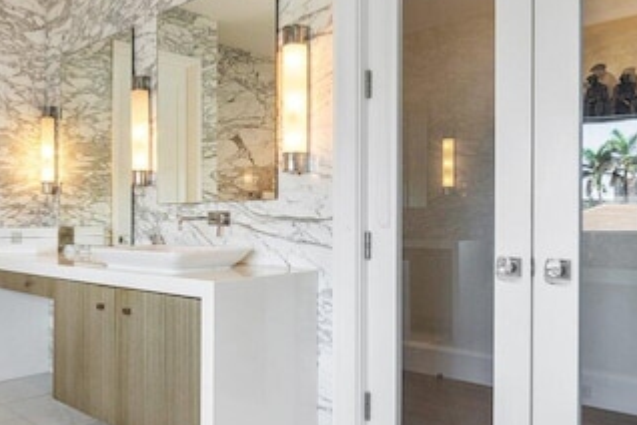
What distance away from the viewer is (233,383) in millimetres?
2187

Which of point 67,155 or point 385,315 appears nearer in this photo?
point 385,315

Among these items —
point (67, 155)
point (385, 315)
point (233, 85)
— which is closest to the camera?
point (385, 315)

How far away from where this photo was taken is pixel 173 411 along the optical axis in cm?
226

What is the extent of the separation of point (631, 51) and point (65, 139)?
11.2ft

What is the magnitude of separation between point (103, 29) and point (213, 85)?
1.19m

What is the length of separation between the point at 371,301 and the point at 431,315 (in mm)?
243

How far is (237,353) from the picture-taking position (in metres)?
2.20

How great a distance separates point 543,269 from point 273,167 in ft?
4.02

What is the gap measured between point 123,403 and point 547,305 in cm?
167

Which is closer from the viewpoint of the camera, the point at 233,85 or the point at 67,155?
the point at 233,85

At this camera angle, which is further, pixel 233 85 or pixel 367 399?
pixel 233 85

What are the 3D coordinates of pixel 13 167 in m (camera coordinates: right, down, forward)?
(-2.13, -0.31, 4.09)

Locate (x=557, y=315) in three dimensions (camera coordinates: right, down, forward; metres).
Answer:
(0.76, 0.34, 2.06)

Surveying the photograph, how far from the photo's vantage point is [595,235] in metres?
2.02

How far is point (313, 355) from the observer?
2.56 meters

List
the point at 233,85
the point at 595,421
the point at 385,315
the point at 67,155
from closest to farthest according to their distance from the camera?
the point at 595,421
the point at 385,315
the point at 233,85
the point at 67,155

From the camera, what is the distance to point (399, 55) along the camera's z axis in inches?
97.3

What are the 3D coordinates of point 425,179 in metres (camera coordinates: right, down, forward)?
(0.39, -0.12, 2.39)

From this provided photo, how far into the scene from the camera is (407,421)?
2.41 meters

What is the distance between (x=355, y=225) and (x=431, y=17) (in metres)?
0.84

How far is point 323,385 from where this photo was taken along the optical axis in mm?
2547

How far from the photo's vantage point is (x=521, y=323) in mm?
2127
